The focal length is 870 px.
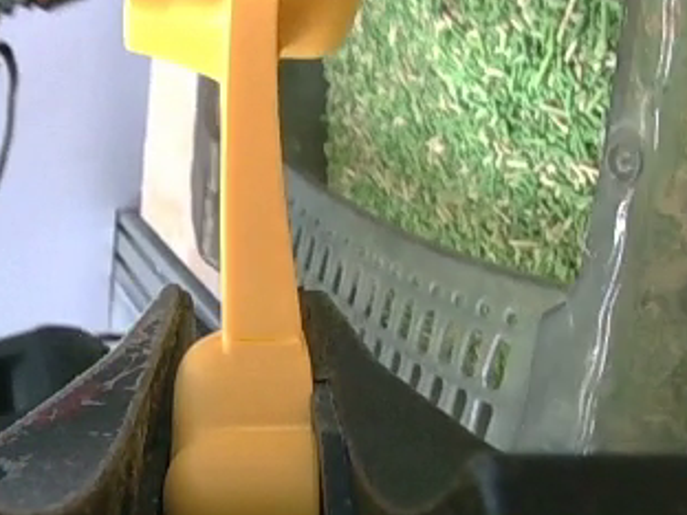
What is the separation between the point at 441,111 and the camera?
0.303 meters

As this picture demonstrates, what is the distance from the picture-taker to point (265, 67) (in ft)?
0.452

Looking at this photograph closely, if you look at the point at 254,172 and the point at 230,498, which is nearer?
the point at 230,498

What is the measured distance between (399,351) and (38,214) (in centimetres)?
61.4

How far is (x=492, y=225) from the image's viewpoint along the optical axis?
28.4cm

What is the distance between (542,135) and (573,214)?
2.6cm

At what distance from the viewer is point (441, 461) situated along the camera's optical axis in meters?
0.079

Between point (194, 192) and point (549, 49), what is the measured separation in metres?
0.168

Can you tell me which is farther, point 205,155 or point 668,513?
point 205,155

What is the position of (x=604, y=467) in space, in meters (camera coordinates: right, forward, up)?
(0.010, 0.036, -0.008)

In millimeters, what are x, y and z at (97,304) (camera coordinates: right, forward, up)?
(-241, 837, -46)

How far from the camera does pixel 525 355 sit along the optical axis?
202 mm

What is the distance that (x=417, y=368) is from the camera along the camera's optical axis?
0.242m

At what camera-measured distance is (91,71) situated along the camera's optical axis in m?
0.757

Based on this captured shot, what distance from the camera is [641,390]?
0.168 meters

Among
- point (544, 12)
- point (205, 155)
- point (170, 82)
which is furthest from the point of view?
point (170, 82)

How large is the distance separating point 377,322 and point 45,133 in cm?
58.7

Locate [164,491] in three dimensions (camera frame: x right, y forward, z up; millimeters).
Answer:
(-18, 89, -24)

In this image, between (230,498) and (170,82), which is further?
(170,82)

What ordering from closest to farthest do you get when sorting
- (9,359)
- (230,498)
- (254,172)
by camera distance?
(230,498)
(254,172)
(9,359)

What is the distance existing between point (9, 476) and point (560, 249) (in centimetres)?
21.7

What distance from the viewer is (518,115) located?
259 mm

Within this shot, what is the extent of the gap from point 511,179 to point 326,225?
0.201 ft
